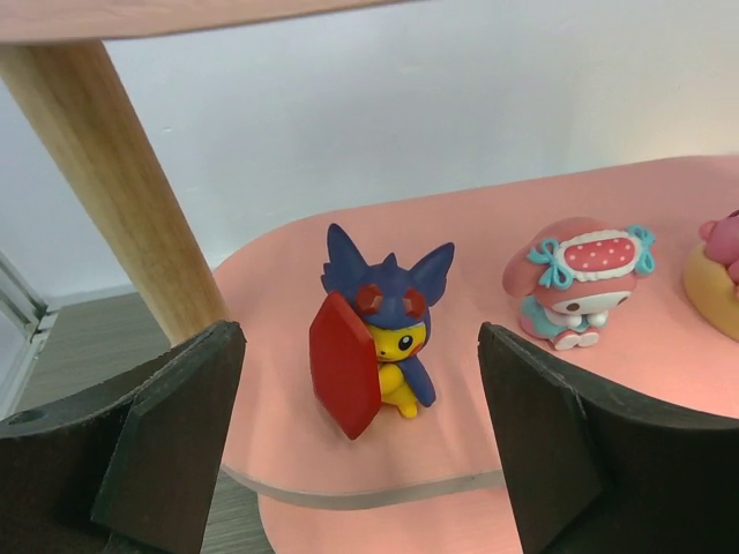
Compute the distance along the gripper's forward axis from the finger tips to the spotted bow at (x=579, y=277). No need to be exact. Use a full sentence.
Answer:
Moving straight along its axis, the tool tip reaches the level of the spotted bow at (x=579, y=277) after 2 cm.
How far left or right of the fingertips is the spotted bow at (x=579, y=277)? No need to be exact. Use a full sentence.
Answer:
Measured left/right from the fingertips, the spotted bow at (x=579, y=277) sits 8 cm right.
